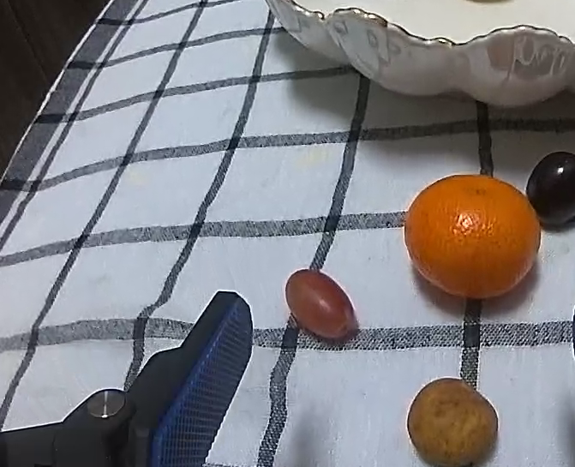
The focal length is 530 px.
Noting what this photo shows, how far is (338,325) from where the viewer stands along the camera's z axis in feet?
0.570

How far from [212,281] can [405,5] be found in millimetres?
204

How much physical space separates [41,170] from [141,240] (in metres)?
0.100

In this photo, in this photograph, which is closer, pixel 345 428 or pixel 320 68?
pixel 345 428

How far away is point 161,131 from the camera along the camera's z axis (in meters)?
0.278

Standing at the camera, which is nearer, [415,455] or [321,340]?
[415,455]

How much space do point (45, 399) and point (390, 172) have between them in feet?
0.580

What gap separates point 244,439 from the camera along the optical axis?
0.545ft

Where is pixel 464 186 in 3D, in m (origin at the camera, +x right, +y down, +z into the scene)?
(0.058, -0.015, 0.166)

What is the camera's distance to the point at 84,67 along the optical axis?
1.107 feet

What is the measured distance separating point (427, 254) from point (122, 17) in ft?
1.072

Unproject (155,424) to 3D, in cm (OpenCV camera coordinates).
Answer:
(-2.1, 2.9, 7.5)

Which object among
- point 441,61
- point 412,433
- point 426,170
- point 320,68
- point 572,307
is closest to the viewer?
point 412,433

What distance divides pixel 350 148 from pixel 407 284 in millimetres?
79

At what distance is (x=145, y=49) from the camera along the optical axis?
339 millimetres

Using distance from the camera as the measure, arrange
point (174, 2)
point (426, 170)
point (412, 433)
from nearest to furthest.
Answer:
point (412, 433), point (426, 170), point (174, 2)

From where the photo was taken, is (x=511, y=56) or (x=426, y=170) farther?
(x=426, y=170)

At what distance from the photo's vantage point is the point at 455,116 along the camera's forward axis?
9.29 inches

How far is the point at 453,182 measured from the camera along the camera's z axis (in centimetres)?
16.9

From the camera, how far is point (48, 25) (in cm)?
98.3

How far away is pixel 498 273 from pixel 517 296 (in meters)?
0.025

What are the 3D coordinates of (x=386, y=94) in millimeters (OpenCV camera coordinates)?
(50, -70, 257)

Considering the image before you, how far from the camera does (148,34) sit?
350 mm
